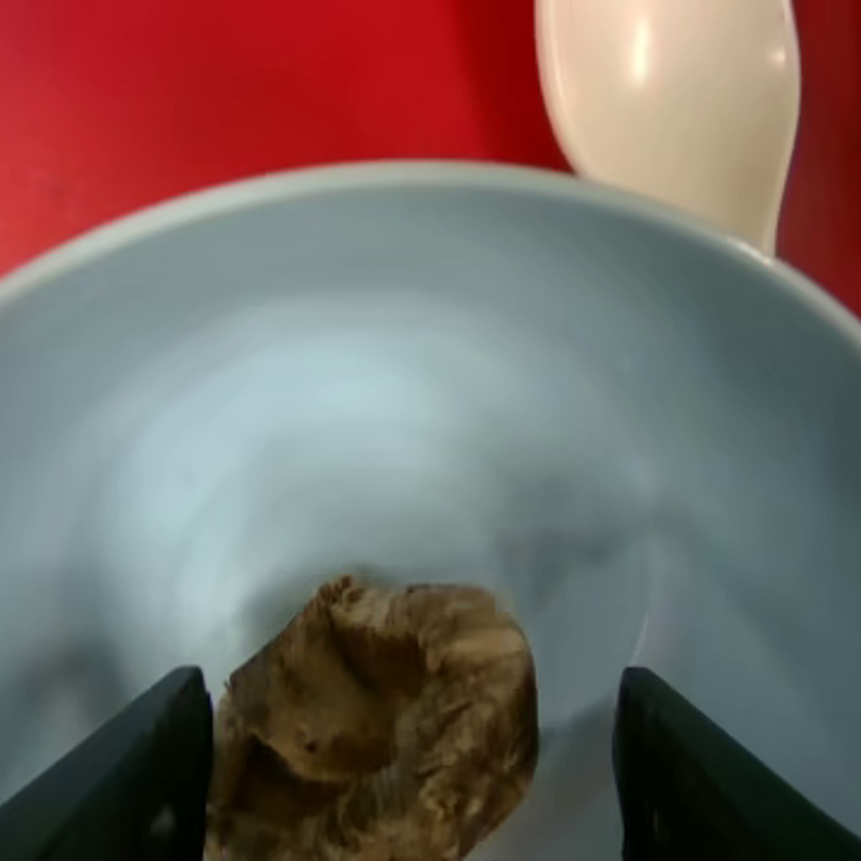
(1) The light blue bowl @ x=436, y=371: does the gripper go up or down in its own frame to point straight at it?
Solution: up
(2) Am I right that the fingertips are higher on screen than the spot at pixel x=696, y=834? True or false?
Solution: true
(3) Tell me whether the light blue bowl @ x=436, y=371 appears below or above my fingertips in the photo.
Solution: above
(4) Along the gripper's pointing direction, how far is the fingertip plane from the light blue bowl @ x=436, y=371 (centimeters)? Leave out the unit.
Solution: 2.7
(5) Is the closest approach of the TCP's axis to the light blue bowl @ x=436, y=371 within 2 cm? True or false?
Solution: false
